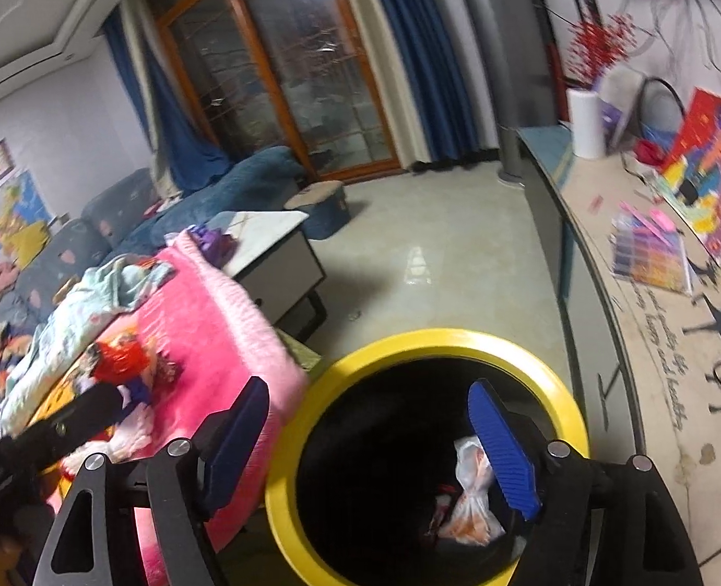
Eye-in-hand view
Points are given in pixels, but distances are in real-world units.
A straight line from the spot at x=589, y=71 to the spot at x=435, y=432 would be 0.968 metres long.
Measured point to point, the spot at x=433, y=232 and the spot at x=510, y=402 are 1.258 metres apart.
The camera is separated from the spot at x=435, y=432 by 0.385 metres.
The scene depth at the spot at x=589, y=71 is 0.545 metres.
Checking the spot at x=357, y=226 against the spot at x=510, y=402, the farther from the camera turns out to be the spot at x=357, y=226.
